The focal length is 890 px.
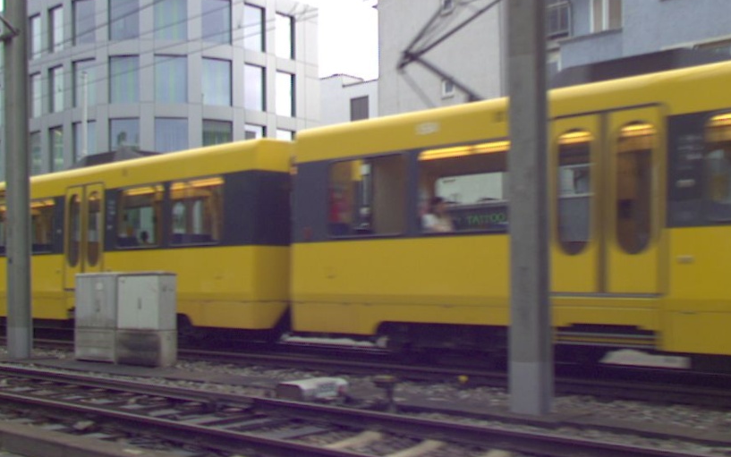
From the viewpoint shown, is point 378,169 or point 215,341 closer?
point 378,169

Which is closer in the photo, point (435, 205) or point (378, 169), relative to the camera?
point (378, 169)

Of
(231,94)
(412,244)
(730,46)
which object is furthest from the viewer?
(231,94)

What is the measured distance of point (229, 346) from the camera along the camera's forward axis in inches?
598

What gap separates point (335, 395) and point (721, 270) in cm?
430

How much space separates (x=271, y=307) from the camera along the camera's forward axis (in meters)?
13.7

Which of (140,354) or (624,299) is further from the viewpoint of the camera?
(140,354)

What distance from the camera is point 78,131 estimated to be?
5191cm

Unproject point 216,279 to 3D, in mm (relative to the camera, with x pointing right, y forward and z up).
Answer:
(-2466, 14631, -823)

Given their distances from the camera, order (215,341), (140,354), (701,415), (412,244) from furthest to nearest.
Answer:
1. (215,341)
2. (140,354)
3. (412,244)
4. (701,415)

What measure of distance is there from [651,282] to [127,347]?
312 inches

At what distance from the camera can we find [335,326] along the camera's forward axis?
14704mm

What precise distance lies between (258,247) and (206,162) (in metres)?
1.98

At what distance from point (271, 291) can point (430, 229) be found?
2.68 meters

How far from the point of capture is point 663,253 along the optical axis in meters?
9.52

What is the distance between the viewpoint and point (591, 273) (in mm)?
10075

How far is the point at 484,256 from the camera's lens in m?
11.0

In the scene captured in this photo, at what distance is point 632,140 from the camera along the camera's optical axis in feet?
32.7

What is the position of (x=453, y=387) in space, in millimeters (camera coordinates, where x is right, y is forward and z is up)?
(1096, 11137, -1944)

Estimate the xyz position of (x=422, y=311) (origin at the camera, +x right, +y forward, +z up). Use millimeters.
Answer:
(743, 11688, -1070)

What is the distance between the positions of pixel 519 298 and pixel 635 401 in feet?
5.71

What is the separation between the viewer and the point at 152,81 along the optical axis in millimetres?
50782

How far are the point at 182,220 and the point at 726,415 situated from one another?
13.0m
